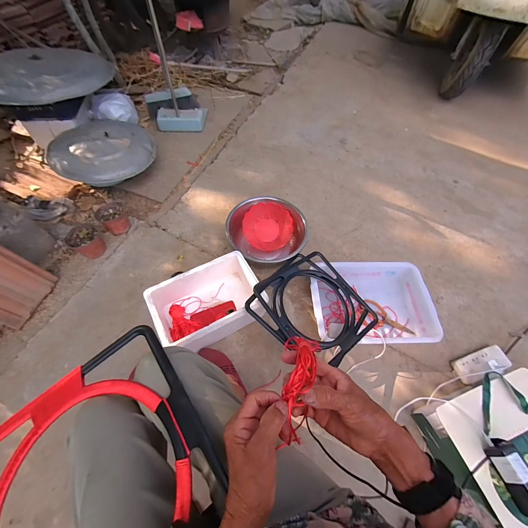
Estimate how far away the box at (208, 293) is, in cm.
84.2
